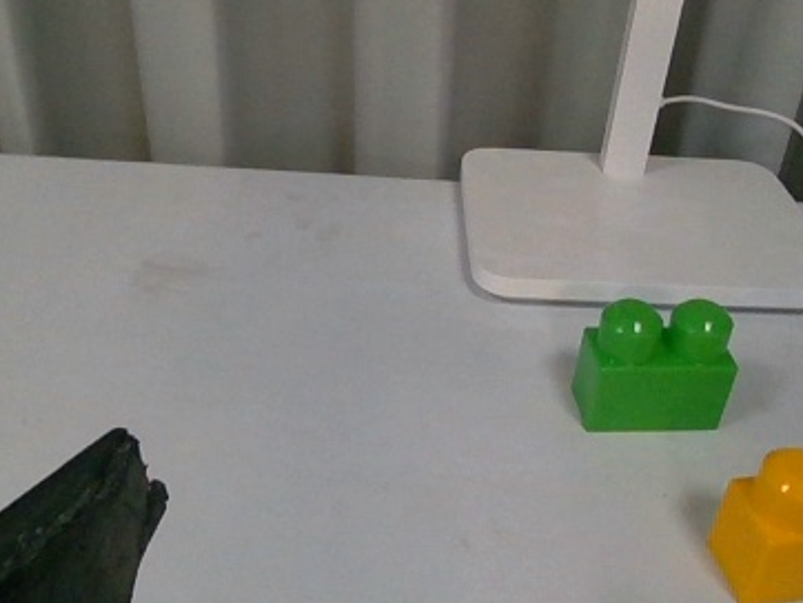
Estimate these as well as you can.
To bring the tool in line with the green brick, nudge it right.
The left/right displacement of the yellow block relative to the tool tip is 12 centimetres to the right.
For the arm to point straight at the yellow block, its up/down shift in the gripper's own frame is 16 centimetres down.
